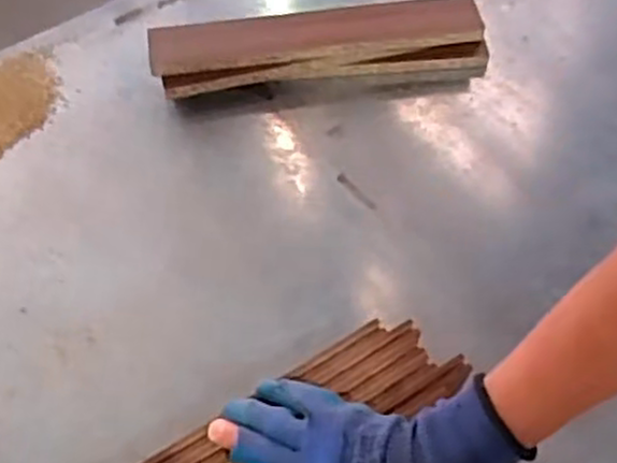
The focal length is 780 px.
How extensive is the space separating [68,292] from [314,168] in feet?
0.873

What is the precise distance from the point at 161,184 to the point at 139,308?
5.56 inches

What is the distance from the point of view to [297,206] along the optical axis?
0.757 metres

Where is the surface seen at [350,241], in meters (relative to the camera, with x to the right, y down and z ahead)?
(0.040, 0.009, 0.736)

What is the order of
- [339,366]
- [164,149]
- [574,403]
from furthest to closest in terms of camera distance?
1. [164,149]
2. [339,366]
3. [574,403]

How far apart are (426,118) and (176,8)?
0.323 m

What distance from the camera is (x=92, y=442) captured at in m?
0.618

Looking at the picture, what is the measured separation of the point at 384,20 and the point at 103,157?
0.322 meters

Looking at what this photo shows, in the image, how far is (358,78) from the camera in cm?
85.5

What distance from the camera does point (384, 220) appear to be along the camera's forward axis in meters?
0.745

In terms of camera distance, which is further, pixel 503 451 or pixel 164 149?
pixel 164 149

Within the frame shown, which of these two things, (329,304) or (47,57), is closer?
(329,304)

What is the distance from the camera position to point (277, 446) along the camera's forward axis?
0.534m

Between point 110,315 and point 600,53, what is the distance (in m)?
0.592

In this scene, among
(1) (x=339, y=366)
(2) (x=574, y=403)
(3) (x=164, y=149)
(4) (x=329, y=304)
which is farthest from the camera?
(3) (x=164, y=149)

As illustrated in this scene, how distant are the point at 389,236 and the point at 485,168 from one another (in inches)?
4.95

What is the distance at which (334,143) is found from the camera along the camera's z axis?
800mm

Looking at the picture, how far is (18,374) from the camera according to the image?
0.649 metres

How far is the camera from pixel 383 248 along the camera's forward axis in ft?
2.402

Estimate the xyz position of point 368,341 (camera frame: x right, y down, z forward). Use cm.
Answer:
(4.7, 8.6, 61.7)

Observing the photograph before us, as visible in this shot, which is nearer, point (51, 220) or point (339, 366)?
point (339, 366)

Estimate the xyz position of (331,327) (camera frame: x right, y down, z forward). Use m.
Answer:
(0.020, 0.084, 0.684)

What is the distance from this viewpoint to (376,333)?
621mm
